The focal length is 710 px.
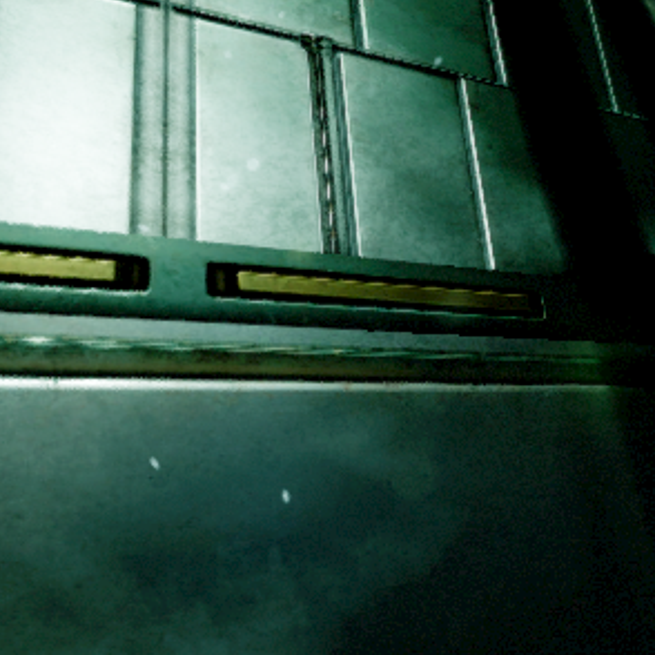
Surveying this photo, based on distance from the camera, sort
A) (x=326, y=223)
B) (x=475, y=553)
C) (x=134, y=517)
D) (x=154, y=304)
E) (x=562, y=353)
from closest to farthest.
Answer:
(x=134, y=517)
(x=154, y=304)
(x=475, y=553)
(x=326, y=223)
(x=562, y=353)

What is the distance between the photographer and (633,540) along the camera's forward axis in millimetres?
979

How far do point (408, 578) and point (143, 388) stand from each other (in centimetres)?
37

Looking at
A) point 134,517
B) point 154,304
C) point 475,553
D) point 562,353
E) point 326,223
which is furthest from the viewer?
point 562,353

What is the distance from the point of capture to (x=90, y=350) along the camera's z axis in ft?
2.52

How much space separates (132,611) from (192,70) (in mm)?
646

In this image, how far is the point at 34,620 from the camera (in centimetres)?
68

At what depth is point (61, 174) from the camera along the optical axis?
819 millimetres

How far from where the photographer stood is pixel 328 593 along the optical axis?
0.79 metres

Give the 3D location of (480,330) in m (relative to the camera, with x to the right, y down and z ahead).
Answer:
(0.21, 0.00, 0.98)

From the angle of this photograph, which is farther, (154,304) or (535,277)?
(535,277)

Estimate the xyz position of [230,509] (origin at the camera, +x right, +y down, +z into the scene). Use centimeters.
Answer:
(-10, 19, 78)

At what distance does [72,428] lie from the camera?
29.1 inches

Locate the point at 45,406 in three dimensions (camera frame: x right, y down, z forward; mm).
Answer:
(-278, 76, 736)

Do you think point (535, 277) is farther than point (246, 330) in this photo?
Yes

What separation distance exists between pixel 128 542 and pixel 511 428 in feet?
1.64

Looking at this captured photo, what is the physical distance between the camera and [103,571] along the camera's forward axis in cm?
72

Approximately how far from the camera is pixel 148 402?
776 mm

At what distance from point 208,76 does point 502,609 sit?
77 centimetres

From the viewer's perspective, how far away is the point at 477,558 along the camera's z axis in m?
0.88

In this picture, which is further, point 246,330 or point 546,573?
point 546,573

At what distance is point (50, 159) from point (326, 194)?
343mm
